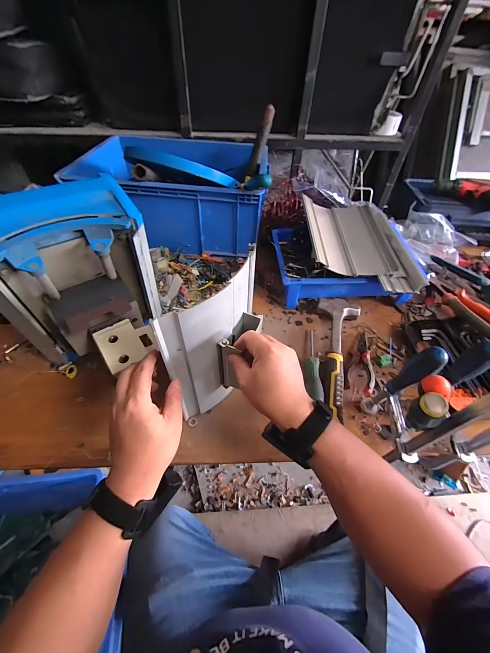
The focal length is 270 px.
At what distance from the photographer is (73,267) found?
1.296 ft

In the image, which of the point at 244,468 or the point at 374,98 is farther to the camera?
the point at 244,468

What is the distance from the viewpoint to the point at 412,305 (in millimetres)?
643

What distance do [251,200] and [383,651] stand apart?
78.3cm

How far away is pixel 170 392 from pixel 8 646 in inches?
8.80

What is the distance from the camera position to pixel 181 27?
0.682m

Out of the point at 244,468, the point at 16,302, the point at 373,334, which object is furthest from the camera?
the point at 244,468

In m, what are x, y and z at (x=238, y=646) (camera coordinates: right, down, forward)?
(-0.006, 0.326, 0.278)

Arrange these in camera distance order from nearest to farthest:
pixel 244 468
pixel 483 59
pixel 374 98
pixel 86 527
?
pixel 86 527
pixel 374 98
pixel 244 468
pixel 483 59

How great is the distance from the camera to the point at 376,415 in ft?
1.570

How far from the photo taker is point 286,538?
87.8cm

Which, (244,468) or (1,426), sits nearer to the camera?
(1,426)

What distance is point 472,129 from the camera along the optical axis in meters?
1.252

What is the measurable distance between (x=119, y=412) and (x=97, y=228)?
25.3cm

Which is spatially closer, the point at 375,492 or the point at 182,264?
the point at 375,492

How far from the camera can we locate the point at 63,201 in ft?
1.265

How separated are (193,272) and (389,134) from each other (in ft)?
2.746

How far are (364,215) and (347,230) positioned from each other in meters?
0.074

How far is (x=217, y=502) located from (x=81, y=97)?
1.429 metres

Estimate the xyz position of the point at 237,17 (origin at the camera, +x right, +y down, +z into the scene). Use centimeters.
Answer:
(-1.9, -76.7, 67.8)

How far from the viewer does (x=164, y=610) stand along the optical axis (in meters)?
0.413

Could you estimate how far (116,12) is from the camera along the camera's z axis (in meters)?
0.714

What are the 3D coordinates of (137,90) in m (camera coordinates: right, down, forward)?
(-0.321, -0.707, 0.818)
